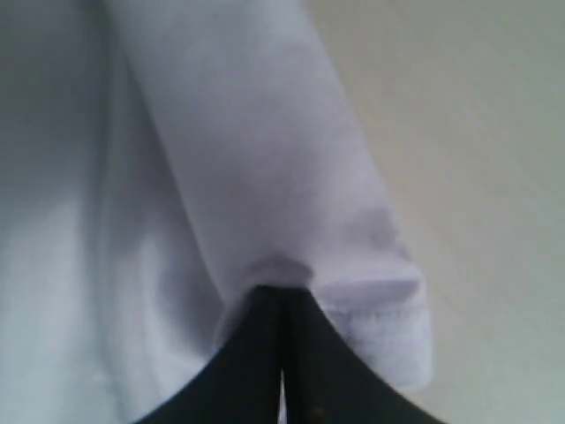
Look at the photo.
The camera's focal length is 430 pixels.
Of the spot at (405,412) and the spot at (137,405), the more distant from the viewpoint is the spot at (137,405).
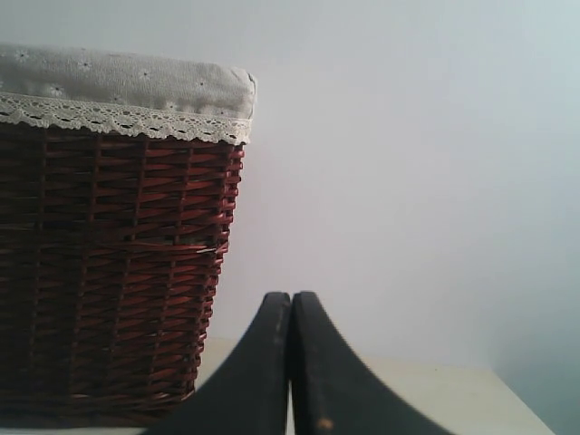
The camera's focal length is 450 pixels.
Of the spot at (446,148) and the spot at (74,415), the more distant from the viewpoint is the spot at (446,148).
